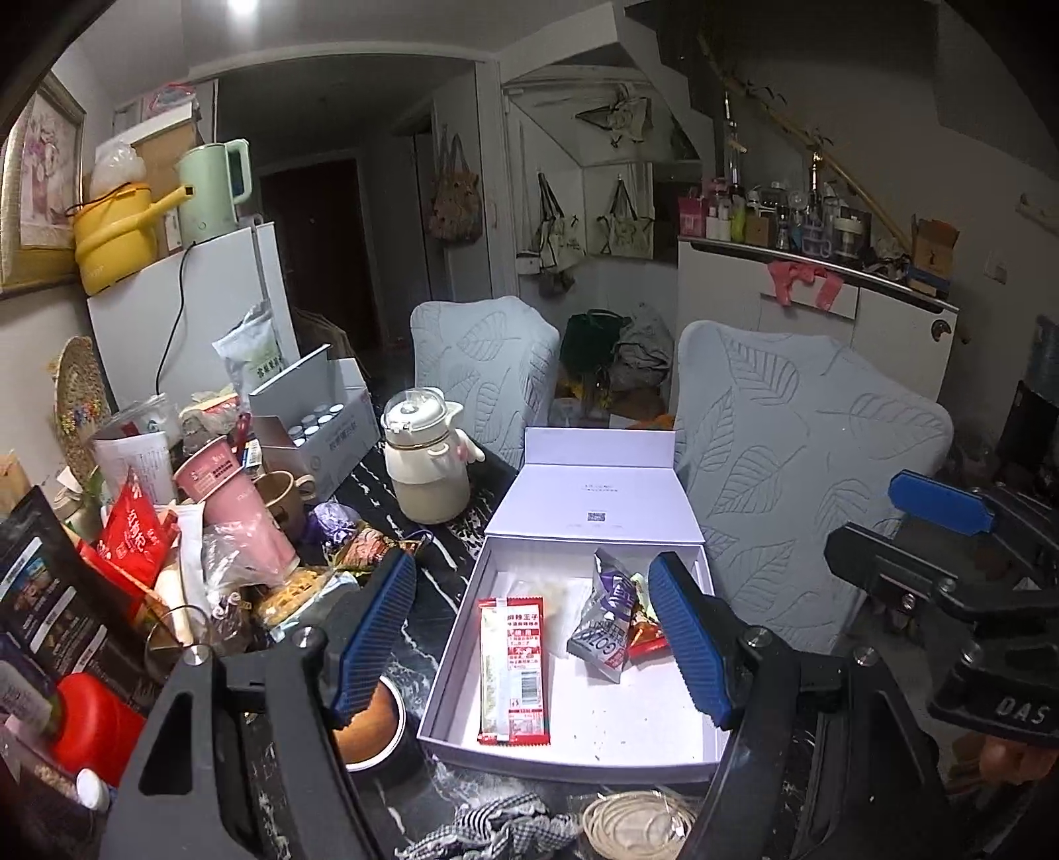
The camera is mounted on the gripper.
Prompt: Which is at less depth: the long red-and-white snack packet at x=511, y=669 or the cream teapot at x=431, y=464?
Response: The long red-and-white snack packet

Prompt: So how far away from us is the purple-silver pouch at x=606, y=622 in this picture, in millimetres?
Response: 316 mm

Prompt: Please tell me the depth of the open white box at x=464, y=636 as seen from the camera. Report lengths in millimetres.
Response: 329 mm

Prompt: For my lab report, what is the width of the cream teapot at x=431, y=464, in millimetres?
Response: 111 mm

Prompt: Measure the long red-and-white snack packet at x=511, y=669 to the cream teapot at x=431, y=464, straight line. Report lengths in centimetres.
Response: 24.1 cm

